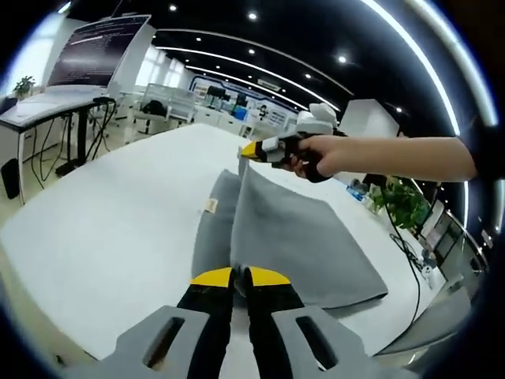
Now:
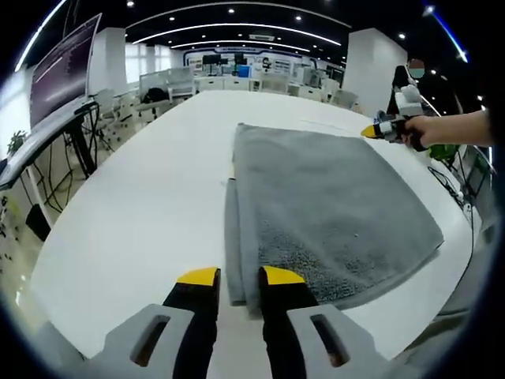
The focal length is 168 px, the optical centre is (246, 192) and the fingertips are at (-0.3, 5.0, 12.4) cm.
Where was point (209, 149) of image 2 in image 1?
[194, 181]
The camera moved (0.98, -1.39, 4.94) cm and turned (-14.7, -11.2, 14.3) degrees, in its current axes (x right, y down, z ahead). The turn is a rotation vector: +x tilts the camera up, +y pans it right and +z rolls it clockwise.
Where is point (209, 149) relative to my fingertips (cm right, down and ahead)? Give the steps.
Match in image 1: (194, 181)
Lens distortion: small
Corrected for the turn = (194, 181) rotated by (14.7, 11.2, -14.3) degrees = (220, 147)
Shift in x = 220 - 209 = 11 px
Pixels from centre = 220 - 246 = -26 px
Depth = (focal length × move right - pixels from centre × move ahead) / shift = (168 × 0.98 - (-26) × 4.94) / 11 = (164.64 - (-128.44)) / 11 = 293.08 / 11 = 26.6 cm
Right of the camera ≈ -6.2 cm
Down from the camera ≈ -7.1 cm
Offset = (right, down, depth) - fingertips = (-6.2, -7.1, 26.6) - (-0.3, 5.0, 12.4) = (-5.9, -12.1, 14.2) cm
If I closed now, would that point be between the fingertips? no
